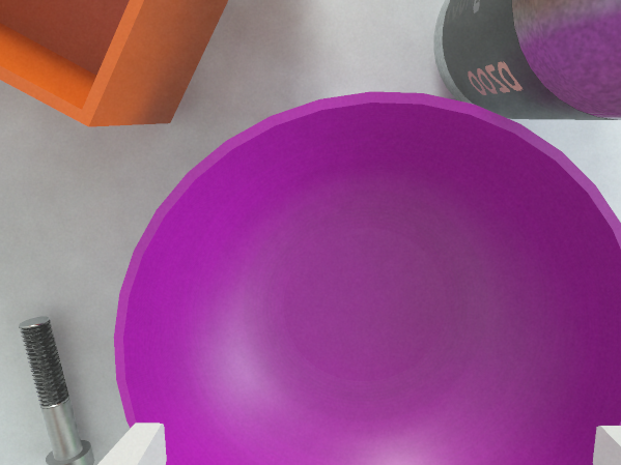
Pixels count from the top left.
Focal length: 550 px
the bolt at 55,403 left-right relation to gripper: Left
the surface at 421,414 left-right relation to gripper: Right
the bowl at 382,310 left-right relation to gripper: Right
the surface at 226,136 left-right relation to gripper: Left
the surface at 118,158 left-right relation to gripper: Left
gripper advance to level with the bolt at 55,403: 10.7 centimeters
